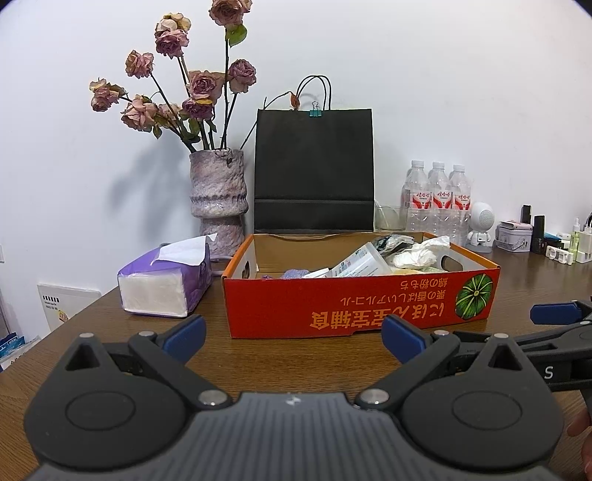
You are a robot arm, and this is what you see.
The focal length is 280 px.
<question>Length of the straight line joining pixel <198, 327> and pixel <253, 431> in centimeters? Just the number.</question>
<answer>8.8</answer>
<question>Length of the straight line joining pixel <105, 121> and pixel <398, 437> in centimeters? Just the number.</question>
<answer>97.1</answer>
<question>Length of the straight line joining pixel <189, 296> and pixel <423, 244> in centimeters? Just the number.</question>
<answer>31.8</answer>
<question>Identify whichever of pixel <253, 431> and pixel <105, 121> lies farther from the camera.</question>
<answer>pixel <105, 121></answer>
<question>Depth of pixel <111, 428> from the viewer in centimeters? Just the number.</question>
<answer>3.9</answer>
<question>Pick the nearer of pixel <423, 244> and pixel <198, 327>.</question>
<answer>pixel <198, 327></answer>
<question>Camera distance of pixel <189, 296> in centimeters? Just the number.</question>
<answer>33.5</answer>
